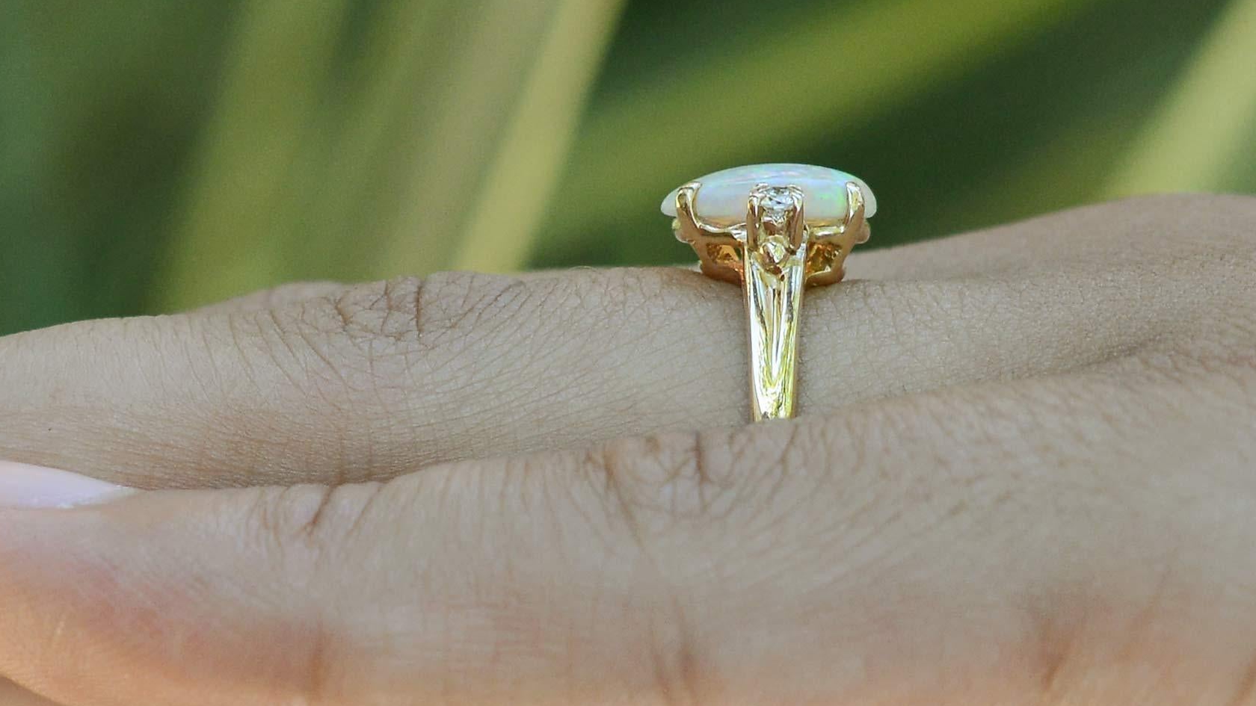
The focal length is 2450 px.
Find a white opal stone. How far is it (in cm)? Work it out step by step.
Position in the image: (747, 177)
Edges: (664, 201), (874, 191)
Size in pixels = sqrt((874 - 664)^2 + (201 - 191)^2) = 210 px
Actual size ≈ 1.1 cm
Depth = focal length * actual size / size in pixels = 2450 * 1.1 / 210 = 12.8 cm
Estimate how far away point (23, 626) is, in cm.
10.9
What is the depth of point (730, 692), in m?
0.107
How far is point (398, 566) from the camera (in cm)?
10.8
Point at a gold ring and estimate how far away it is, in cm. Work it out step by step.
Position in the image: (772, 252)
Edges: (772, 166), (774, 420)
Size in pixels = sqrt((774 - 772)^2 + (420 - 166)^2) = 254 px
Actual size ≈ 1.3 cm
Depth = focal length * actual size / size in pixels = 2450 * 1.3 / 254 = 12.5 cm
